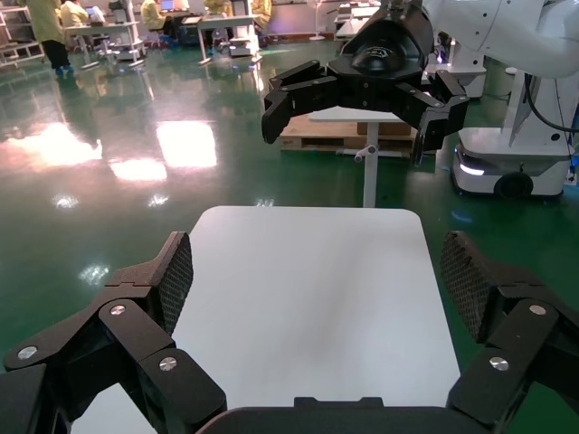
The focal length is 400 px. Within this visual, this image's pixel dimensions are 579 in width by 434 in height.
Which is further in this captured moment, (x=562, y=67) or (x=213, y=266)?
(x=213, y=266)

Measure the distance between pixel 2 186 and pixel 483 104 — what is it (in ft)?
12.169

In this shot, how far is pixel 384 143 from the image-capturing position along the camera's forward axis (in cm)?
263.7

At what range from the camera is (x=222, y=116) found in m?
3.535

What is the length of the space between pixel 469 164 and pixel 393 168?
1.492ft

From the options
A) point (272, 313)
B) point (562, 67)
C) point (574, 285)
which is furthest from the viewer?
point (574, 285)

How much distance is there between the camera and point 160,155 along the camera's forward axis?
2877 mm

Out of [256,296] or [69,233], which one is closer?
[256,296]

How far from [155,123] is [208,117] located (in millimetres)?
462

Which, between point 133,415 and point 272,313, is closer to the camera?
point 133,415

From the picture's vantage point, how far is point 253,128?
3.279 m

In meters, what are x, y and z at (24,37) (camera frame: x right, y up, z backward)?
(-3.695, 2.509, -5.428)

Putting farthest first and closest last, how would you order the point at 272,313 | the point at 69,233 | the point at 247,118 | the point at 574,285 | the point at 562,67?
the point at 247,118
the point at 69,233
the point at 574,285
the point at 272,313
the point at 562,67

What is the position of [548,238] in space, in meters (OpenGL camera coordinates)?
(1.187, -0.098, -1.804)

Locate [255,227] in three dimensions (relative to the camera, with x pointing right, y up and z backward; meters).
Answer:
(-0.083, -0.025, -0.957)

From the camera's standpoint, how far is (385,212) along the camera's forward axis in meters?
1.033

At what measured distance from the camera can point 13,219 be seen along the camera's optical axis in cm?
219.9

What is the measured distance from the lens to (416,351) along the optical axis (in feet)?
2.184

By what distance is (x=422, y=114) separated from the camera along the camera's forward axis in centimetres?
28.0

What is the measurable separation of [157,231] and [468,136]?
1.752 m

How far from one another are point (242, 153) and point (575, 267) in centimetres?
208.9

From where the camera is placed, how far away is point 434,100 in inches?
11.41

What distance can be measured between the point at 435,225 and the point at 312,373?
1.460 m
